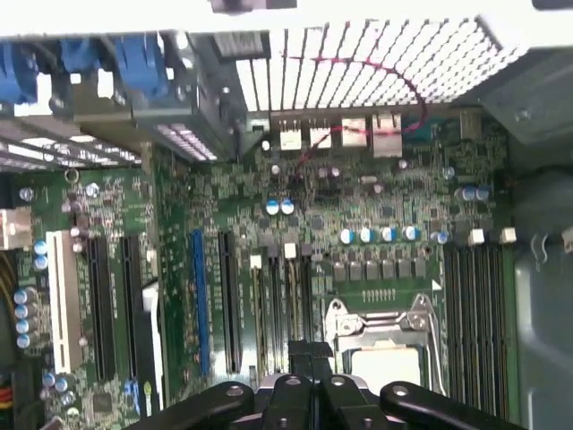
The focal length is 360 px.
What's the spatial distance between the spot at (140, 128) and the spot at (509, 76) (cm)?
Approx. 15.8 centimetres.
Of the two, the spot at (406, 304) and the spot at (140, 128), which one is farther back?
The spot at (406, 304).
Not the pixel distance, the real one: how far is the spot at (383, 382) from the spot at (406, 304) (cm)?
Approx. 5.2 centimetres.
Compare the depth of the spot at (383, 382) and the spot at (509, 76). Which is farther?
The spot at (383, 382).
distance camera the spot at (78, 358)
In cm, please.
Approx. 21.9 centimetres.
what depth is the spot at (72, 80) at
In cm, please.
Approx. 11.6 centimetres.
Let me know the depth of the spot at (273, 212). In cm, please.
Approx. 22.0 centimetres.
